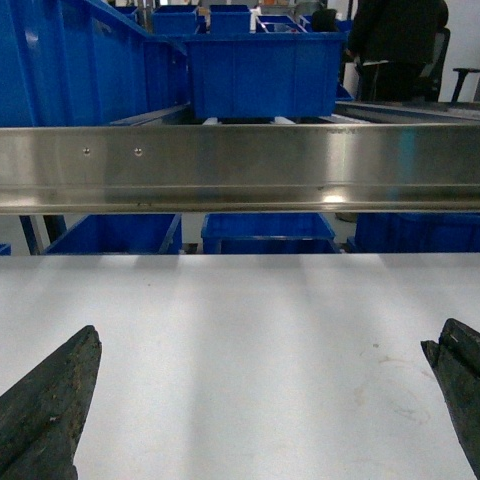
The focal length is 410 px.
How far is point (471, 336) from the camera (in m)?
0.09
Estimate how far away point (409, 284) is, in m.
0.49
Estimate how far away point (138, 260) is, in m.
0.54
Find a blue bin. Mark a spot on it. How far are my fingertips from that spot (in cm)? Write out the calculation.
Where the fingertips would meet: pixel (270, 341), depth ≈ 10.0 cm
Blue bin: pixel (304, 225), depth ≈ 158.2 cm
Forward = object depth - fingertip depth = 158.2 - 10.0 = 148.2 cm
Right of the fingertips ≈ 26.0 cm
Down from the fingertips ≈ -11.5 cm
Straight-line distance = √(forward² + right² + down²) = √(148.2² + 26.0² + (-11.5)²) = 150.9 cm
